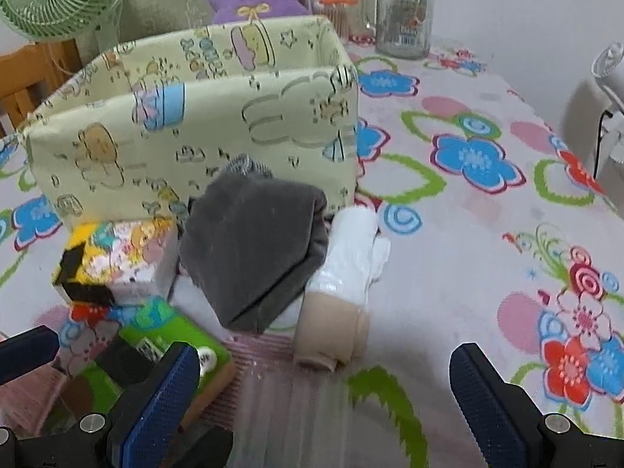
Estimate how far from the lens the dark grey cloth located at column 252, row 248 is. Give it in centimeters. 16.0 centimeters from the camera.
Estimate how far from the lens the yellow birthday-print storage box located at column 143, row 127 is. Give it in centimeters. 15.8 centimeters from the camera.
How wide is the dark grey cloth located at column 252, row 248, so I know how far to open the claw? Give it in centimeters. About 6.9 centimeters.
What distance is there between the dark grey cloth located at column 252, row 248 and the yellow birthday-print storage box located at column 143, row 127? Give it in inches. That's roughly 3.3 inches.
